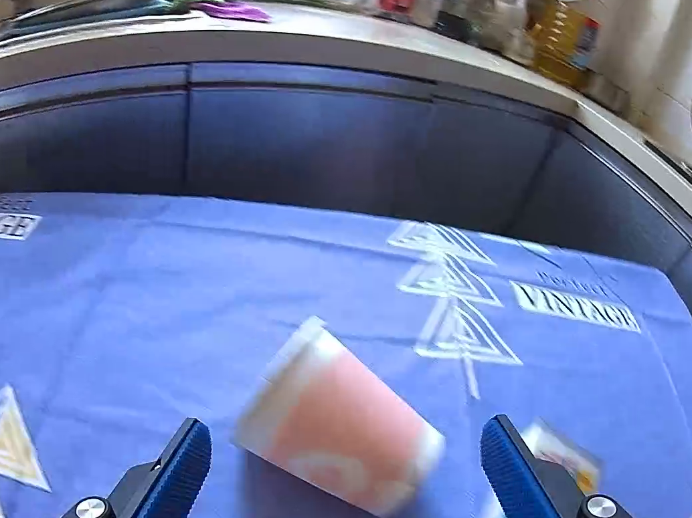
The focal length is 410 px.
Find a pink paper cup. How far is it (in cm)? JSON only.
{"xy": [324, 420], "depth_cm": 16.4}
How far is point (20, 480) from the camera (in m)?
0.161
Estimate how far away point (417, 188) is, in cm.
71.1
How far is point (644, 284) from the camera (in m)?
0.412
